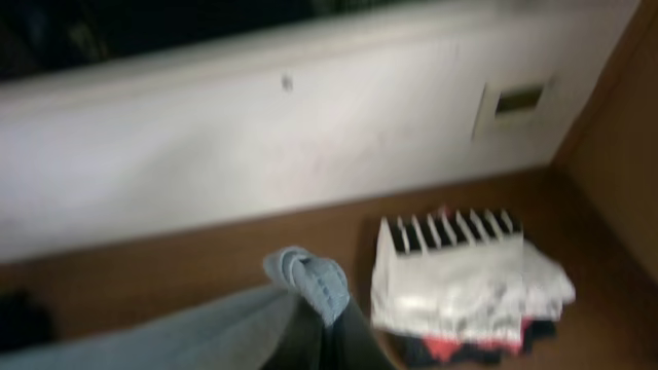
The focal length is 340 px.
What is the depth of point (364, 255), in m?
0.691
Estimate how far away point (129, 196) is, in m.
0.689
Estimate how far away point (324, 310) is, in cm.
7.7
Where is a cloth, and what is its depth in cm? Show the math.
Pixel: (465, 279)
Edges: (375, 268), (569, 281)
Size in the image = √((569 − 375)² + (281 − 268)²) = 194 px
Actual size ≈ 33.2 cm
Distance = focal length × actual size / size in the image = 340 × 33.2 / 194 = 58.2 cm
